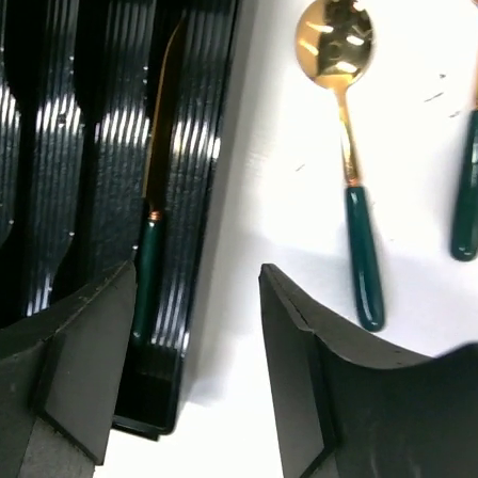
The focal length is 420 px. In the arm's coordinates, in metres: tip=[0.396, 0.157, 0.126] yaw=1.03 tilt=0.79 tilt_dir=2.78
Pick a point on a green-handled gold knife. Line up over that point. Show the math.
Green-handled gold knife: at (150, 245)
Going straight down, the gripper lands at: (235, 233)
Gap right in the picture ≈ -0.049 m
Gap up in the picture ≈ -0.006 m
Picture right, in the arm's axes = (cos(yaw), sin(yaw)) = (cos(1.03), sin(1.03)) = (0.515, 0.857)
Picture up, in the arm's axes = (-sin(yaw), cos(yaw)) = (-0.857, 0.515)
Move = gap right · picture right + gap up · picture up = -0.049 · (0.515, 0.857) + (-0.006) · (-0.857, 0.515) = (-0.020, -0.045) m
Target = tip + move = (0.396, 0.157) + (-0.020, -0.045) = (0.376, 0.112) m
Distance to move = √((-0.020)² + (-0.045)²) = 0.049 m
Lined up already (within 0.02 m)? 0.049 ≥ 0.02, so no
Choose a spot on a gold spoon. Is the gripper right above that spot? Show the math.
Gold spoon: at (350, 137)
Going straight down, the gripper lands at: (235, 233)
Gap right in the picture ≈ 0.065 m
Gap up in the picture ≈ 0.057 m
Picture right, in the arm's axes = (cos(yaw), sin(yaw)) = (cos(1.03), sin(1.03)) = (0.515, 0.857)
Picture up, in the arm's axes = (-sin(yaw), cos(yaw)) = (-0.857, 0.515)
Move = gap right · picture right + gap up · picture up = 0.065 · (0.515, 0.857) + 0.057 · (-0.857, 0.515) = (-0.015, 0.085) m
Target = tip + move = (0.396, 0.157) + (-0.015, 0.085) = (0.381, 0.242) m
Distance to move = √((-0.015)² + 0.085²) = 0.086 m
Lined up (within 0.02 m)? 0.086 ≥ 0.02, so no
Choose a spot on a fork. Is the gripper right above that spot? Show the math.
Fork: at (475, 147)
Going straight down, the gripper lands at: (235, 233)
Gap right in the picture ≈ 0.128 m
Gap up in the picture ≈ 0.051 m
Picture right, in the arm's axes = (cos(yaw), sin(yaw)) = (cos(1.03), sin(1.03)) = (0.515, 0.857)
Picture up, in the arm's axes = (-sin(yaw), cos(yaw)) = (-0.857, 0.515)
Move = gap right · picture right + gap up · picture up = 0.128 · (0.515, 0.857) + 0.051 · (-0.857, 0.515) = (0.022, 0.136) m
Target = tip + move = (0.396, 0.157) + (0.022, 0.136) = (0.418, 0.293) m
Distance to move = √(0.022² + 0.136²) = 0.138 m
Lined up (within 0.02 m)? 0.138 ≥ 0.02, so no
